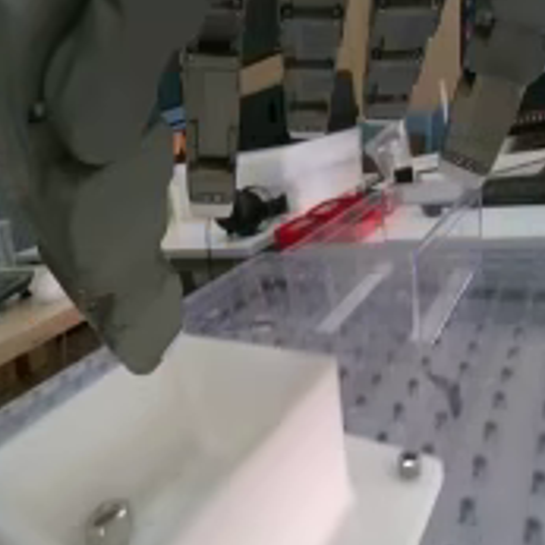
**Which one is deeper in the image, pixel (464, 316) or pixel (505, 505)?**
Pixel (464, 316).

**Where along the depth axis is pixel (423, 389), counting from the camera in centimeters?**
28.7 centimetres.

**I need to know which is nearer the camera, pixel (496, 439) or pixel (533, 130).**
Pixel (496, 439).

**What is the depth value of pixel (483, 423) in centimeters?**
24.6 centimetres.

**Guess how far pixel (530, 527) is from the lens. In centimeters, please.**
18.3 centimetres.

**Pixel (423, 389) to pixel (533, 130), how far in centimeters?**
86.5 centimetres.

